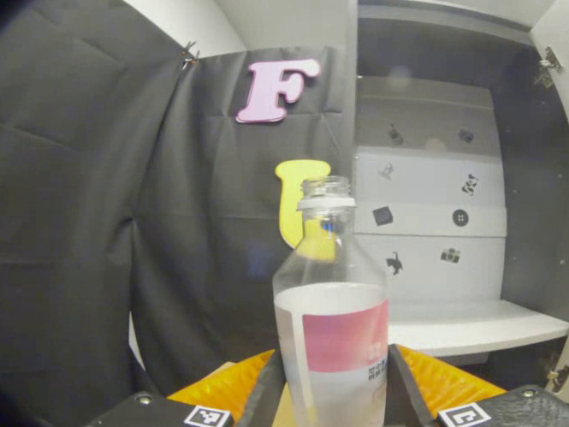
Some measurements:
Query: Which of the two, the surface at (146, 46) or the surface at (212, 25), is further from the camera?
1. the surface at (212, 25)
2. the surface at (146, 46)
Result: 1. the surface at (212, 25)
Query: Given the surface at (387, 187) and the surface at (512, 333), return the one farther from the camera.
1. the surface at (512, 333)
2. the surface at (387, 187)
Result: 2. the surface at (387, 187)
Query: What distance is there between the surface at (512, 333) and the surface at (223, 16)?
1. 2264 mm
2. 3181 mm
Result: 2. 3181 mm
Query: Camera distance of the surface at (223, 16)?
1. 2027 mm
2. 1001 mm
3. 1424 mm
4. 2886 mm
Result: 1. 2027 mm
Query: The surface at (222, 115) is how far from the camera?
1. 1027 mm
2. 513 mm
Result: 1. 1027 mm
